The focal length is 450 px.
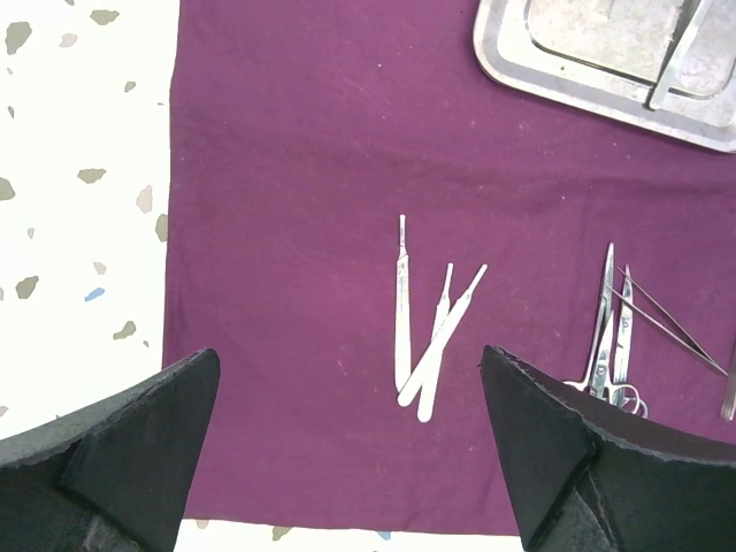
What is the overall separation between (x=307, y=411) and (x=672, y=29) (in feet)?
1.307

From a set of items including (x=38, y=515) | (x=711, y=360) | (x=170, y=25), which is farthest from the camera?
(x=711, y=360)

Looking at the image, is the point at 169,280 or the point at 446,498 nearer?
the point at 169,280

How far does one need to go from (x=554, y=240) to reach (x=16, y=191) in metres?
0.389

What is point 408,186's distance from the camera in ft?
1.081

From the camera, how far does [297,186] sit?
32.2 centimetres

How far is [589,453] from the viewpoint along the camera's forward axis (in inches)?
3.03

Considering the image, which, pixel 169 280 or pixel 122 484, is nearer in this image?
pixel 122 484

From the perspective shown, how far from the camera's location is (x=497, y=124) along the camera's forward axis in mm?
331

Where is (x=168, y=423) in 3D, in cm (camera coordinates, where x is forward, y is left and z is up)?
(11.0, 5.1, -3.5)

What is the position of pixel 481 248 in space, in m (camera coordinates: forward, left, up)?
(0.339, -0.080, 0.023)

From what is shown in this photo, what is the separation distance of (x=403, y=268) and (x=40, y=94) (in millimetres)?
276

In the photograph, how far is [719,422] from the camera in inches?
14.67

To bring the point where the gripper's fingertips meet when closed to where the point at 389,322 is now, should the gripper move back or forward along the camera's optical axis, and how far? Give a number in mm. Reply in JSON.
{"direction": "forward", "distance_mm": 190}

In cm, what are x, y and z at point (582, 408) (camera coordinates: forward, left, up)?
(9.1, -4.2, -2.6)

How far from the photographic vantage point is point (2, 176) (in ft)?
0.996

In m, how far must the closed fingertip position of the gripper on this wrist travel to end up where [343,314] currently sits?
0.187

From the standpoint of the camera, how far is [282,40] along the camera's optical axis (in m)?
0.311

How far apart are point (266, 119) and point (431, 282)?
6.60 inches

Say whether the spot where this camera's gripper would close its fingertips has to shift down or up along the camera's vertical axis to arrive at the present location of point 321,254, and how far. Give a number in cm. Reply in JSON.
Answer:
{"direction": "up", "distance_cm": 4.3}

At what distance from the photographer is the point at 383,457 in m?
0.348

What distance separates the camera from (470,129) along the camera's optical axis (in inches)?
12.97

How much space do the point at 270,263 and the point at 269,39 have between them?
15.7cm

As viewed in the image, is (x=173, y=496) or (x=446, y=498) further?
(x=446, y=498)

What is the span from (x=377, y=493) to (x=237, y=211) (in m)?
0.242

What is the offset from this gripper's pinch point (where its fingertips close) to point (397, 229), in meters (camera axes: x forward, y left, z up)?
(0.184, -0.024, 0.062)

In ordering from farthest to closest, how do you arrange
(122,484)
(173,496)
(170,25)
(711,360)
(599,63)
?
(711,360) → (599,63) → (170,25) → (173,496) → (122,484)
